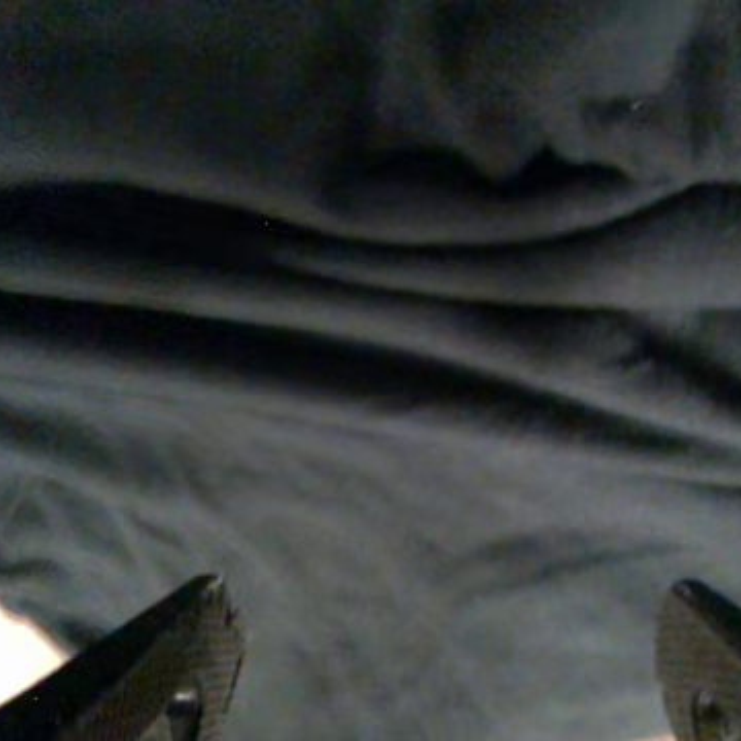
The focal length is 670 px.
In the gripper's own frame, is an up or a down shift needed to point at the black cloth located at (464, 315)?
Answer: up
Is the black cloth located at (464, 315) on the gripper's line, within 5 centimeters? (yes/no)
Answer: yes
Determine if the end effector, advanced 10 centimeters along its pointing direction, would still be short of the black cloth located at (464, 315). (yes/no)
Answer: no
